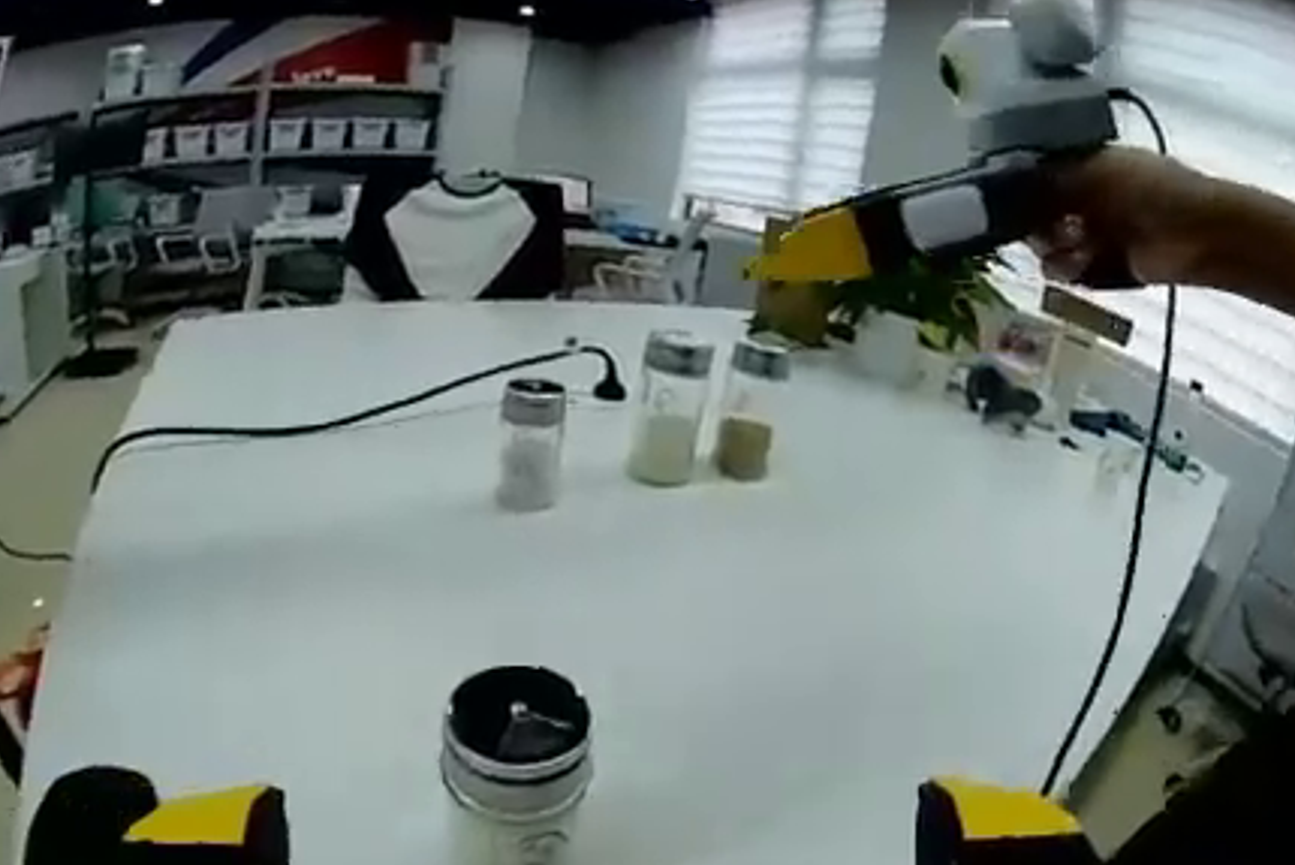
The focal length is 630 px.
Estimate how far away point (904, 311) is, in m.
1.02
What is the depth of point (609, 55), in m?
4.59
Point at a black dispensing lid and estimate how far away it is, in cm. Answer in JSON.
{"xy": [519, 782], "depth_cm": 16.1}
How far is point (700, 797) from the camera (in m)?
0.26
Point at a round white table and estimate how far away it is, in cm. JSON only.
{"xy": [829, 643], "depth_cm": 37.1}
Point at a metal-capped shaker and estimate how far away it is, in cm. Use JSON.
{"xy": [531, 441], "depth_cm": 43.9}
